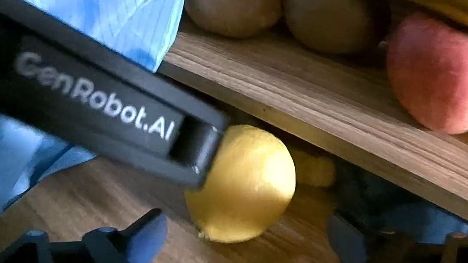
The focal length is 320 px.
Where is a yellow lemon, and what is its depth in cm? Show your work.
Position in the image: (248, 189)
Opposite edges: (209, 239), (277, 138)
Size in pixels = sqrt((277 - 209)^2 + (239 - 138)^2) = 122 px
Real size: about 5.8 cm
Depth = focal length * real size / size in pixels = 320 * 5.8 / 122 = 15.2 cm
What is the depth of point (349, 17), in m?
0.153
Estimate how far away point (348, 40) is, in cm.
15.9
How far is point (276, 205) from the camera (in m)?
0.149
